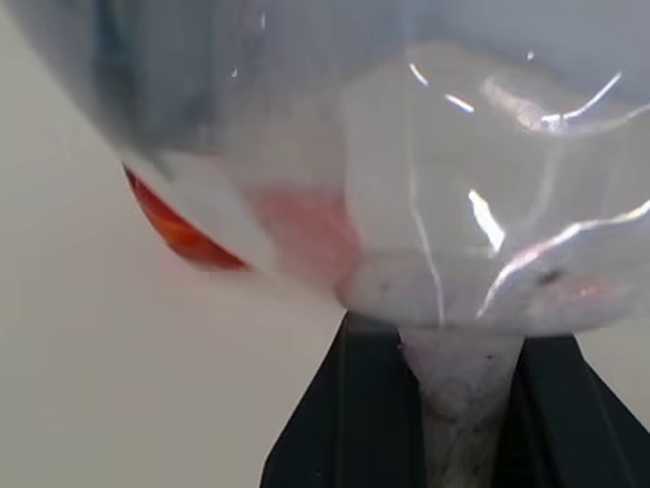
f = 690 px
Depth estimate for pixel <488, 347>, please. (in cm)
6.8 centimetres
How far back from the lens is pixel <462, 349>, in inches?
2.7 inches
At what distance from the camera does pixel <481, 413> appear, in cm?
7.1 centimetres
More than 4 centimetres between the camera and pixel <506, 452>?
yes
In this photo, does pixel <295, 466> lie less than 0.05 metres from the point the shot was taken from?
no
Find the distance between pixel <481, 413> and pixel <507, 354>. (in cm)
0.7 centimetres
